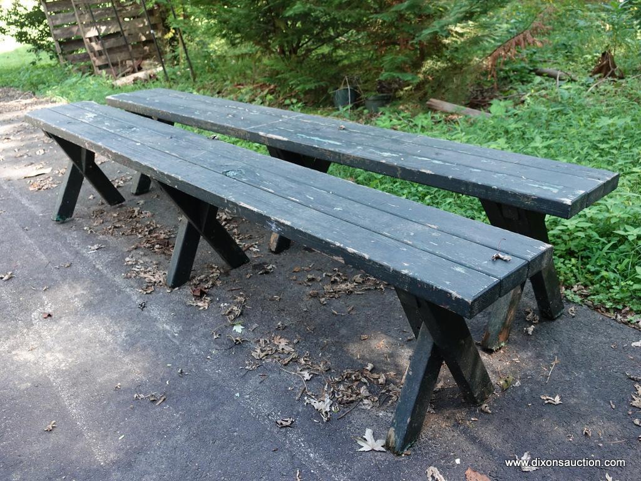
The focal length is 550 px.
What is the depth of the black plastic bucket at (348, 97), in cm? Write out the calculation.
Opposite edges: (333, 97), (359, 97)
True size ~ 30.9 cm
Size in pixels = 359 - 333 = 26 px
Distance from the camera = focal length * true size / size in pixels = 550 * 30.9 / 26 = 653.7 cm
